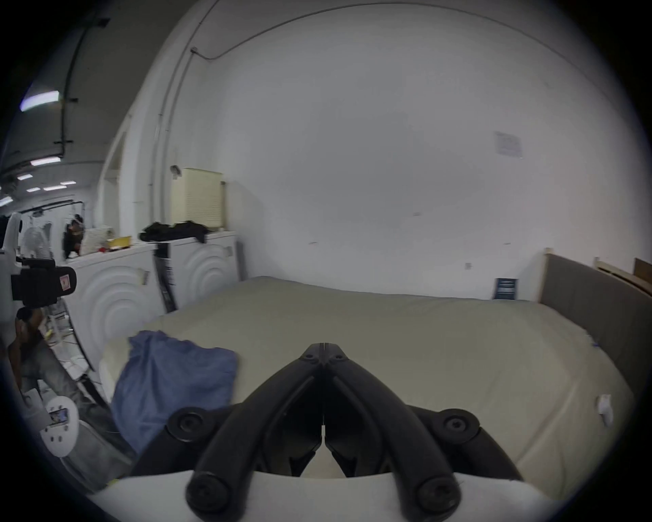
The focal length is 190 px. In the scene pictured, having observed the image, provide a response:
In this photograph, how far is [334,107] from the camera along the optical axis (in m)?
1.027

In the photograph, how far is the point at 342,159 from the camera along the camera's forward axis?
3.586 feet

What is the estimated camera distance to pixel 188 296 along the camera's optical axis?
37.58 inches

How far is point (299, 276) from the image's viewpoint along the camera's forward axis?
134.8cm

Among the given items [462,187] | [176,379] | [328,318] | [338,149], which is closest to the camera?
[176,379]

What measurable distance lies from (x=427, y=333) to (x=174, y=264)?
4.161 feet

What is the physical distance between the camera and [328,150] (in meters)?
1.108

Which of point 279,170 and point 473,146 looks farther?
point 279,170

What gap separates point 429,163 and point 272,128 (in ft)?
3.689

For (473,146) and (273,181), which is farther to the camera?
(273,181)

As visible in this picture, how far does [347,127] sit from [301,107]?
41.3 centimetres

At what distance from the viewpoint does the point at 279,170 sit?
1250 millimetres

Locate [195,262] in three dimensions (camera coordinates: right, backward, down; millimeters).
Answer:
(-797, -1007, 5)

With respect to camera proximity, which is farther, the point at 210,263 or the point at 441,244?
the point at 210,263

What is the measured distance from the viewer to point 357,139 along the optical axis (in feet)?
3.389

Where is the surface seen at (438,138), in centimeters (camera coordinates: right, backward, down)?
(66.4, -86.6, -72.4)

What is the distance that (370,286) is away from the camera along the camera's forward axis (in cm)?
117.8

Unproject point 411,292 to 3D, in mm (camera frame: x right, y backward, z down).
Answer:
(518, -1099, 192)

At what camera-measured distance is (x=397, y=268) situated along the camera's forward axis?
1.100m

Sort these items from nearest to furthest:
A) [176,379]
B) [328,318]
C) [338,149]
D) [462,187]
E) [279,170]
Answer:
[176,379] → [328,318] → [462,187] → [338,149] → [279,170]

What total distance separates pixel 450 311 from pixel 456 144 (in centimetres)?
94.7

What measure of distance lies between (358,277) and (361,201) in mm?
465

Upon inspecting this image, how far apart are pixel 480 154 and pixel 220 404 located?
5.199 feet
